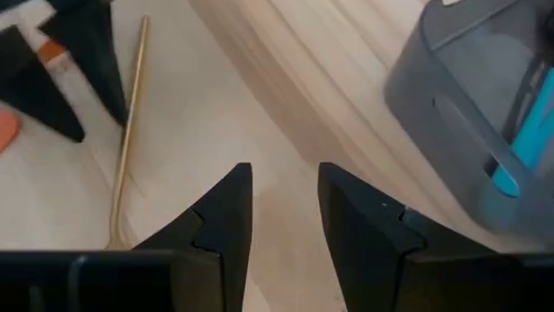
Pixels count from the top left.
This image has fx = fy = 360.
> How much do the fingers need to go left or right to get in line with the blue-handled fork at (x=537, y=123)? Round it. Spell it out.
Sixteen centimetres right.
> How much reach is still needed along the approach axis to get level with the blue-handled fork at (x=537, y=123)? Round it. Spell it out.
Eleven centimetres.
